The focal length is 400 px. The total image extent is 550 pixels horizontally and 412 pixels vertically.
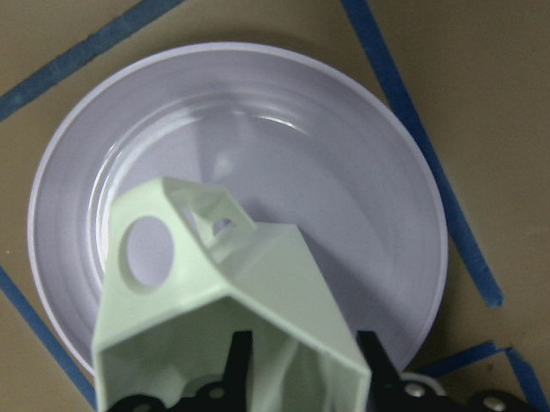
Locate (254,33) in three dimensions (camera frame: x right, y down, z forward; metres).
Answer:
(-0.009, -0.080, 0.185)

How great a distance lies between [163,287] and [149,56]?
4.89 inches

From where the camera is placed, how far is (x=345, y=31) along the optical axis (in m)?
0.18

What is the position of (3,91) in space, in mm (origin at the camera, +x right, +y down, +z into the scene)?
(-136, -57, 200)

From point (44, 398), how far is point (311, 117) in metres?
0.24

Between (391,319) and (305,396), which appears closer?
(305,396)

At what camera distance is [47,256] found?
0.665ft

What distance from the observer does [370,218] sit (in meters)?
0.20

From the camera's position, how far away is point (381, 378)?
0.395ft

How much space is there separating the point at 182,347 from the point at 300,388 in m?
0.05

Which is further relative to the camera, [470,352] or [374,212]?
[470,352]

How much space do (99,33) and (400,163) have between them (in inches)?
6.05

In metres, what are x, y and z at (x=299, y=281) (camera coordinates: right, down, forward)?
(0.010, 0.030, 0.158)

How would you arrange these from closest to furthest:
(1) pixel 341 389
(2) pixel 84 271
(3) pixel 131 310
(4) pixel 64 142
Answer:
(3) pixel 131 310 < (1) pixel 341 389 < (4) pixel 64 142 < (2) pixel 84 271

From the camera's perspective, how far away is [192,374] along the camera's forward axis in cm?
16.3

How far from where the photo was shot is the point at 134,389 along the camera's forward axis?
136 mm

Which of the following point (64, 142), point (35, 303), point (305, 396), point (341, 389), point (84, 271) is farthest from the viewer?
point (35, 303)

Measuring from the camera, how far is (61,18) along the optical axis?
0.620 feet

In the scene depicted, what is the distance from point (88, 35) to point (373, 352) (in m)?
0.19

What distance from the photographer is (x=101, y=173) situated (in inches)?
7.94

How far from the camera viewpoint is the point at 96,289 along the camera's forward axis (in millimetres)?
218

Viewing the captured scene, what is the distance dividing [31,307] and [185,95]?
0.16 m

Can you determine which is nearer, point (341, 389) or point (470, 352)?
point (341, 389)
